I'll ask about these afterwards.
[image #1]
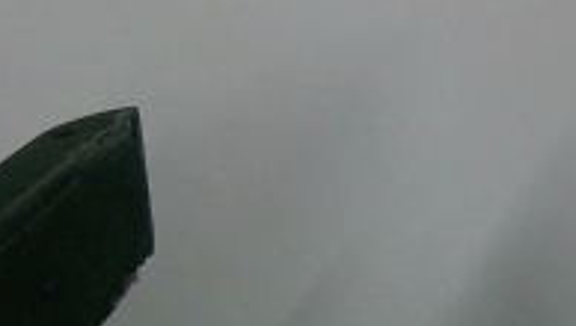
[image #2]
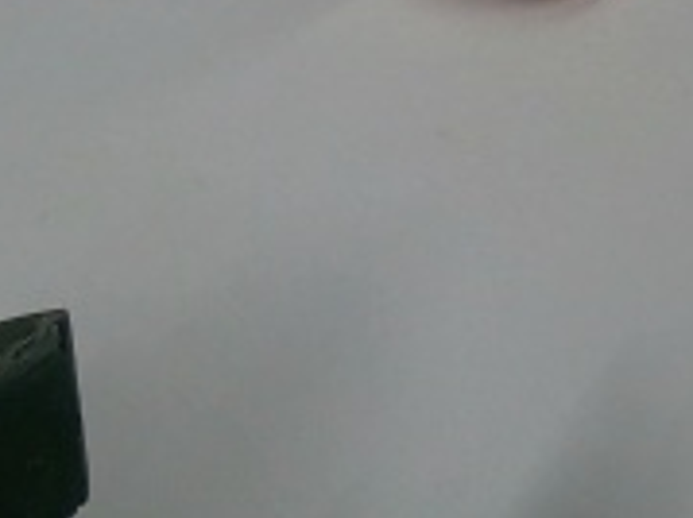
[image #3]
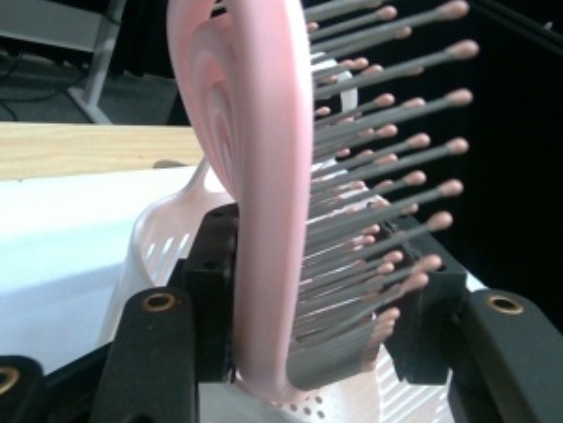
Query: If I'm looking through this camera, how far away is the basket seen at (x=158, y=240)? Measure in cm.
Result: That's 12.2 cm.
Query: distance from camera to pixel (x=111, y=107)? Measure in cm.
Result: 174.6 cm, roughly.
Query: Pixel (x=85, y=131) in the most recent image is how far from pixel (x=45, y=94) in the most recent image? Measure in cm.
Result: Best guess: 151.5 cm.
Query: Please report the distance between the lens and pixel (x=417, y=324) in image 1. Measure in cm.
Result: About 14.2 cm.
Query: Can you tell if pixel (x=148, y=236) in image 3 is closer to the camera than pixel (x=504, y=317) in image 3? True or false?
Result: false
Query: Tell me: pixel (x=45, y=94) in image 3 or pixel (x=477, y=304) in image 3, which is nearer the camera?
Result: It's pixel (x=477, y=304) in image 3.
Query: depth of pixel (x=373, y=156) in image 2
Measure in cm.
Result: About 20.0 cm from the camera.
